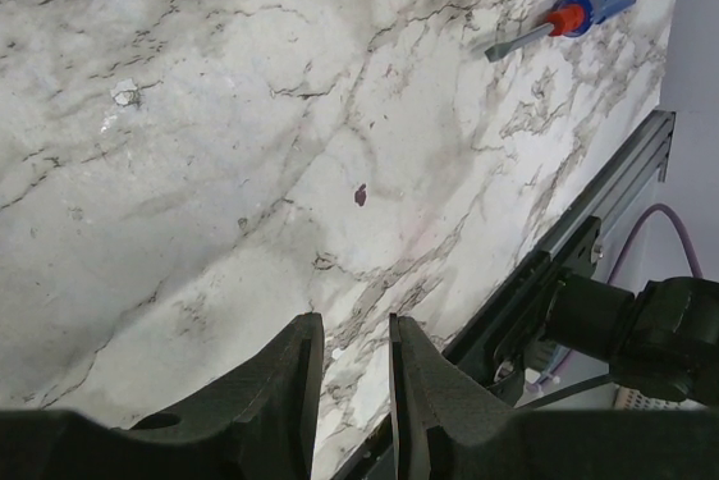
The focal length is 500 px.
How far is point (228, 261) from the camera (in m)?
0.177
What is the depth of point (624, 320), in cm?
38.4
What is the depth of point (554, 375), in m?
0.512
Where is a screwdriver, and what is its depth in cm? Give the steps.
Location: (582, 10)
Edge pixels: (555, 7), (572, 36)
Apparent size = √((572 − 555)² + (36 − 7)²) = 34 px
Real size ≈ 2.0 cm
Depth = focal length × real size ÷ apparent size = 500 × 2.0 ÷ 34 = 29.4 cm
